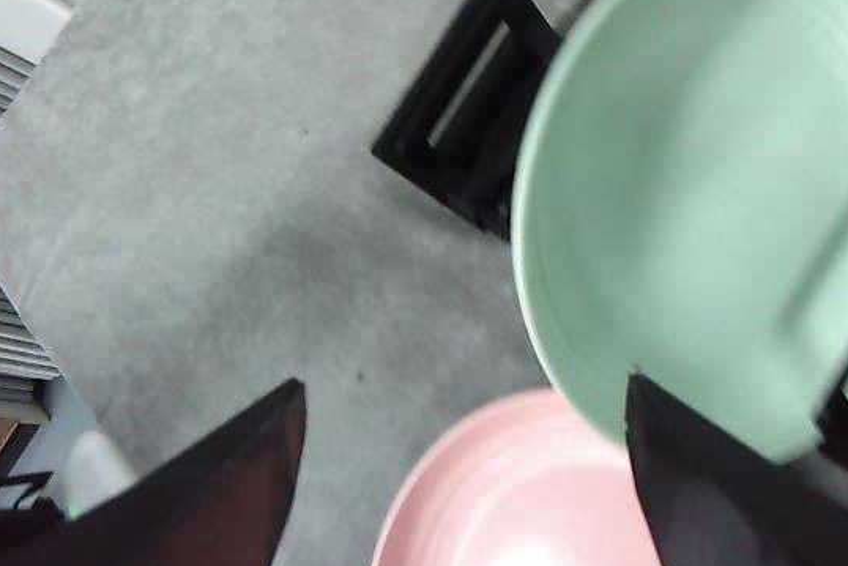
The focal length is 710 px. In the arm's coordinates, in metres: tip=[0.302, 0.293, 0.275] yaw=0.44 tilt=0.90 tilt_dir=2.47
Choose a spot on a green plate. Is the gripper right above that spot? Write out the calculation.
Green plate: at (735, 172)
Going straight down, the gripper lands at: (722, 486)
Offset right in the image ≈ 0.035 m
Offset up in the image ≈ 0.109 m
Image right, in the arm's axes = (cos(yaw), sin(yaw)) = (cos(0.44), sin(0.44)) = (0.905, 0.426)
Image up, in the arm's axes = (-sin(yaw), cos(yaw)) = (-0.426, 0.905)
Move = offset right × image right + offset up × image up = 0.035 × (0.905, 0.426) + 0.109 × (-0.426, 0.905) = (-0.015, 0.114) m
Goal = tip + move = (0.302, 0.293) + (-0.015, 0.114) = (0.287, 0.407) m
Distance to move = √((-0.015)² + 0.114²) = 0.115 m
Lined up (within 0.02 m)? 0.115 ≥ 0.02, so no
